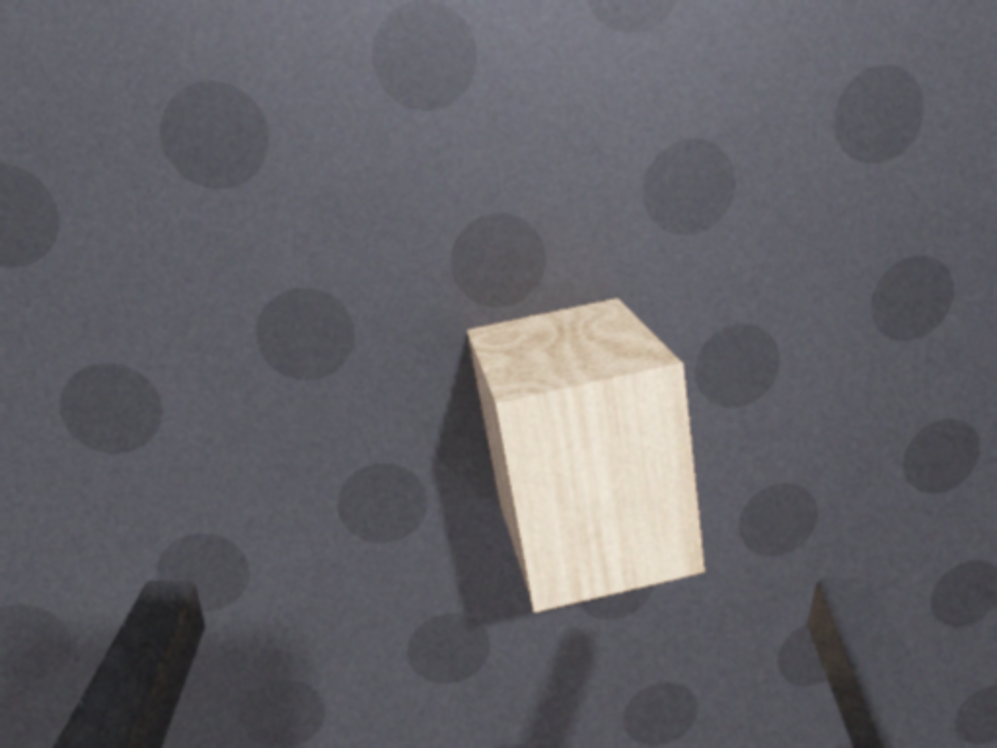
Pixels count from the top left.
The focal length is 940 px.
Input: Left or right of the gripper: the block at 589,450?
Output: Right.
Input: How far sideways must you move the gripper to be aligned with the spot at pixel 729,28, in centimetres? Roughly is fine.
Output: Right 4 cm.
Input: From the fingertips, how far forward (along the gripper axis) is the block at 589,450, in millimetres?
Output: 37 mm.
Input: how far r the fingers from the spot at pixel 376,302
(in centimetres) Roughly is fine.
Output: 8 cm.
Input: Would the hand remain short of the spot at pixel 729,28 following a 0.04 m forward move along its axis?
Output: Yep.
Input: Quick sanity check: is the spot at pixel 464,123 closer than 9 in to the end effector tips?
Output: Yep.
